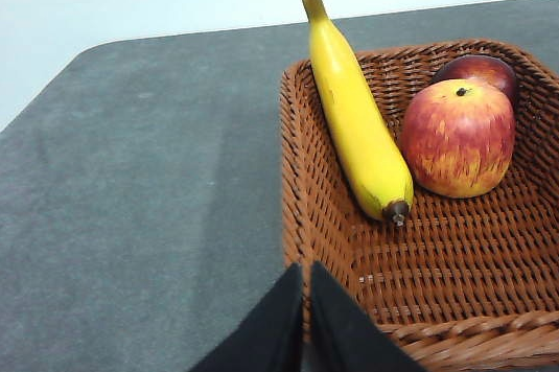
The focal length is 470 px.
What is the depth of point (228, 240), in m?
0.315
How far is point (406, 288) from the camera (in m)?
0.257
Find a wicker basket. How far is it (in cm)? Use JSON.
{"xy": [455, 328], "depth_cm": 17.7}
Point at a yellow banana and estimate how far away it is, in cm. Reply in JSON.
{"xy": [356, 116], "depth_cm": 32.6}
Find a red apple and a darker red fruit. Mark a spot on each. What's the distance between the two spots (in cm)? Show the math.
Red apple: at (457, 136), depth ≈ 28.0 cm
Darker red fruit: at (480, 71), depth ≈ 33.1 cm
Gap across the image ≈ 5.7 cm
Depth gap = 33.1 - 28.0 = 5.1 cm
Distance = √(gap across the image² + depth gap²) = √(5.7² + 5.1²) = 7.6 cm
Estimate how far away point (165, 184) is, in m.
0.377
